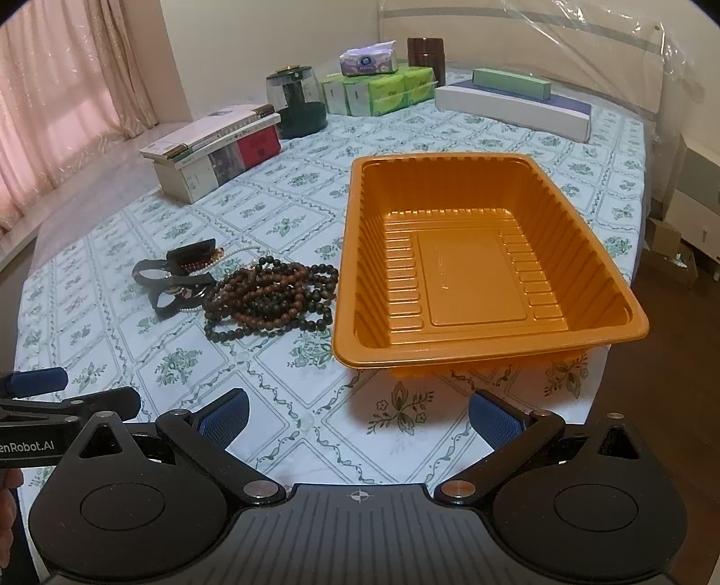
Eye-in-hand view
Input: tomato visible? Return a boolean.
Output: False
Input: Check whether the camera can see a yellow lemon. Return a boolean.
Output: False
